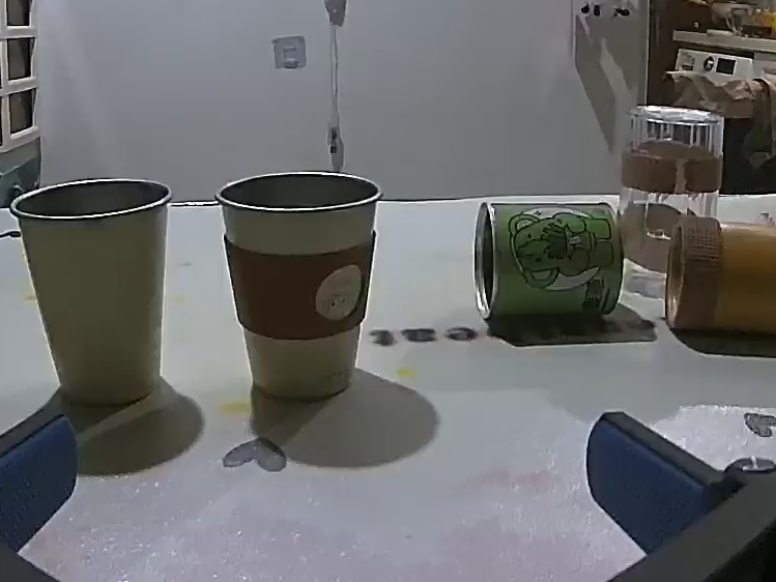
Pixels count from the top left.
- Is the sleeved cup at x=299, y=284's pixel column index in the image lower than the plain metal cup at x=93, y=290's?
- No.
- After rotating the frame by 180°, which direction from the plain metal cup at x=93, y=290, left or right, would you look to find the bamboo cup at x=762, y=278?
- Left.
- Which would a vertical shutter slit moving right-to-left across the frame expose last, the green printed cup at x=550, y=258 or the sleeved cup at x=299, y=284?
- The sleeved cup.
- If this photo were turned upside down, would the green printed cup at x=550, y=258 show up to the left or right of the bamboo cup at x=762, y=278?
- Right.
